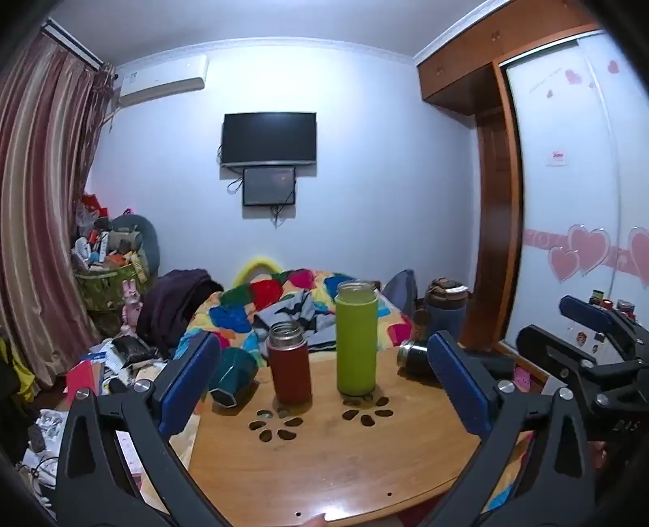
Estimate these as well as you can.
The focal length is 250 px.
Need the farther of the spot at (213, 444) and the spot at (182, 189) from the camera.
The spot at (182, 189).
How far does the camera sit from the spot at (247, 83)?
162 centimeters.
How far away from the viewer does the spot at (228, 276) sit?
193 centimeters.
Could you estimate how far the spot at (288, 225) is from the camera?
195 centimeters.
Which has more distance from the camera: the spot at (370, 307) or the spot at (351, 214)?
The spot at (351, 214).
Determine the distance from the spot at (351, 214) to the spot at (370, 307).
178 centimeters.
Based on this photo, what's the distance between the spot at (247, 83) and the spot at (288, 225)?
130 centimeters.
